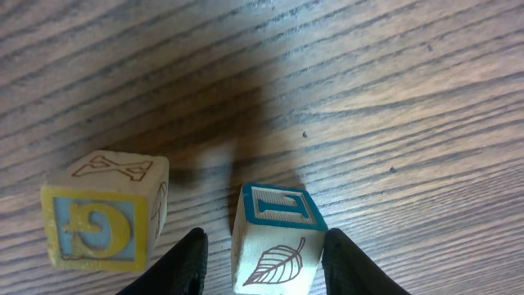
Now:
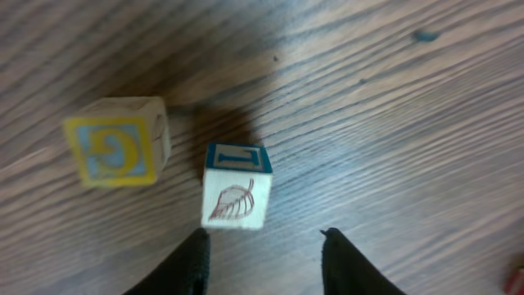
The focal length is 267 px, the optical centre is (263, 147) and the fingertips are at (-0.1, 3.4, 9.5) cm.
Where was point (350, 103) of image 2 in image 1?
[376, 191]
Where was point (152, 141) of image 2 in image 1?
[151, 219]
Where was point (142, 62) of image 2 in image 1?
[152, 117]
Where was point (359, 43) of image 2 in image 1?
[397, 131]
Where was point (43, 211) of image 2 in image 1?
out of view
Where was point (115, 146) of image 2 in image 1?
[101, 223]
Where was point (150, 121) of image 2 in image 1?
[151, 197]
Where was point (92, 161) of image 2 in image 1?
[68, 237]
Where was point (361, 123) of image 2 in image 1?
[383, 212]
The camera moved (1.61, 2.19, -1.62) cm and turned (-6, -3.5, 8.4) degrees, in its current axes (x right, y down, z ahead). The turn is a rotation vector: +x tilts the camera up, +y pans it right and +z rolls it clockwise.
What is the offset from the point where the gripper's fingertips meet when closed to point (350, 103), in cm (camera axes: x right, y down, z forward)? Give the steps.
Same point in image 1: (376, 191)
Lens distortion: small
With the camera's turn undone = (376, 191) rotated by (6, 3.5, -8.4) degrees = (398, 145)
Disparity in x = 398 - 350 = 48 px
Pixels from centre = 398 - 263 = 135 px
Depth = (focal length · move right - pixels from centre · move ahead) / disparity = (267 · 1.61 - 135 · (-1.62)) / 48 = (429.87 - (-218.7)) / 48 = 648.57 / 48 = 13.5 cm
Right of the camera = (x - centre x) · depth / focal length = (350 - 263) · 13.5 / 267 = 4.4 cm
Down from the camera = (y - centre y) · depth / focal length = (103 - 147) · 13.5 / 267 = -2.2 cm
From the fingertips = (right, down, depth) - fingertips = (4.4, -2.2, 13.5) - (-0.1, 3.4, 9.5) = (4.5, -5.6, 4.0) cm
Between the fingers? no
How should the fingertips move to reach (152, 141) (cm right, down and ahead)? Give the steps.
Same point in image 1: (151, 219)
Lens distortion: small
With the camera's turn undone = (151, 219) rotated by (6, 3.5, -8.4) degrees = (181, 202)
Disparity in y = 202 - 141 = 61 px
Pixels from centre = 202 - 147 = 55 px
Depth = (focal length · move down - pixels from centre · move ahead) / disparity = (267 · 2.19 - 55 · (-1.62)) / 61 = (584.73 - (-89.1)) / 61 = 673.83 / 61 = 11.0 cm
Right of the camera = (x - centre x) · depth / focal length = (152 - 263) · 11.0 / 267 = -4.6 cm
Down from the camera = (y - centre y) · depth / focal length = (141 - 147) · 11.0 / 267 = -0.2 cm
From the fingertips = (right, down, depth) - fingertips = (-4.6, -0.2, 11.0) - (-0.1, 3.4, 9.5) = (-4.5, -3.6, 1.5) cm
Between the fingers? no
